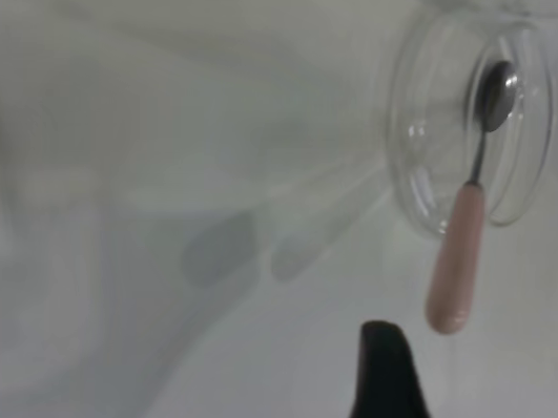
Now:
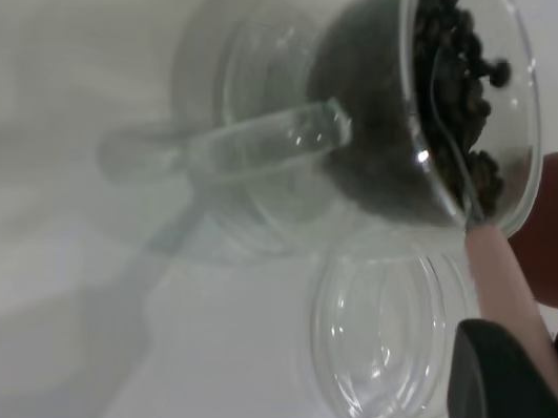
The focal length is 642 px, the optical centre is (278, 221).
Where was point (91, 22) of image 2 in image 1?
out of view
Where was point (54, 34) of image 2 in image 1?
out of view
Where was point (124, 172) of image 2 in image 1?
out of view
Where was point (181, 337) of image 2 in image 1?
[312, 20]
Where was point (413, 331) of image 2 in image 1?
[499, 159]
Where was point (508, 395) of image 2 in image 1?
on the gripper
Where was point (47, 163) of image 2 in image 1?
out of view
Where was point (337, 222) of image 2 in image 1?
out of view
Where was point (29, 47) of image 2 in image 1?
out of view
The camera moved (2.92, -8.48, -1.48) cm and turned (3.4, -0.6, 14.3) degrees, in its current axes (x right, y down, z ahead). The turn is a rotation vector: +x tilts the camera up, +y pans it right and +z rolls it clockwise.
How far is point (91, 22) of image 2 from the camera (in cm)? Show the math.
Same point in image 1: out of view, so can't triangulate
Depth: about 18.8 cm
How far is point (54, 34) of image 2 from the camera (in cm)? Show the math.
Same point in image 1: out of view, so can't triangulate
Depth: about 17.9 cm
